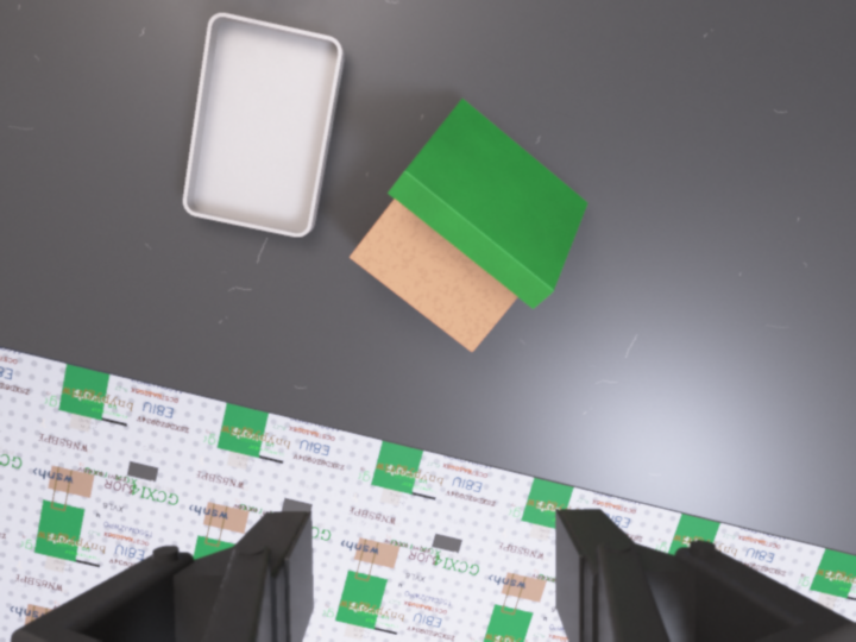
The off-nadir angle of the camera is 12°.
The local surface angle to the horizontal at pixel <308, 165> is 0°.
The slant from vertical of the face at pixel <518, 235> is 35°.
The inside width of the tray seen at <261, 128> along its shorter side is 65 mm.
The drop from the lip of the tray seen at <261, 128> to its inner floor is 13 mm.
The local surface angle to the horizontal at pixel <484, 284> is 0°.
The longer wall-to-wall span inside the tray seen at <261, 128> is 100 mm.
